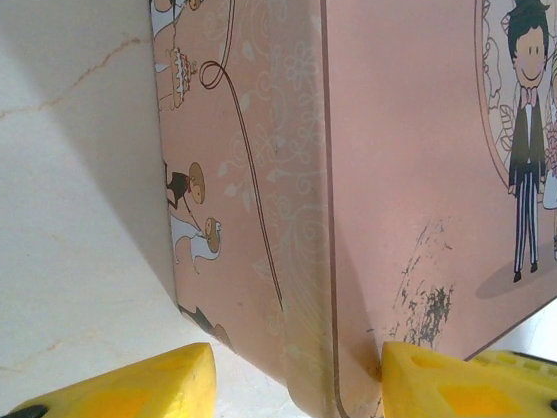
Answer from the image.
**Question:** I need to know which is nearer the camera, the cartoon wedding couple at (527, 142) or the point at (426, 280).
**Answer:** the point at (426, 280)

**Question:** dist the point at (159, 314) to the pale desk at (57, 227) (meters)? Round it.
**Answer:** 0.05 m

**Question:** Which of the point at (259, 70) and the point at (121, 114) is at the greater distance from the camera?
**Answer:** the point at (121, 114)

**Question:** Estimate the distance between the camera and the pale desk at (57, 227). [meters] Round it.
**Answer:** 0.12 m

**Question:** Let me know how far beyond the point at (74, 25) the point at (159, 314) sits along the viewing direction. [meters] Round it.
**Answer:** 0.02 m

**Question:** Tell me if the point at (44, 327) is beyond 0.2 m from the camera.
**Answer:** nope

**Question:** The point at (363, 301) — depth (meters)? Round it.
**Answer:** 0.09 m

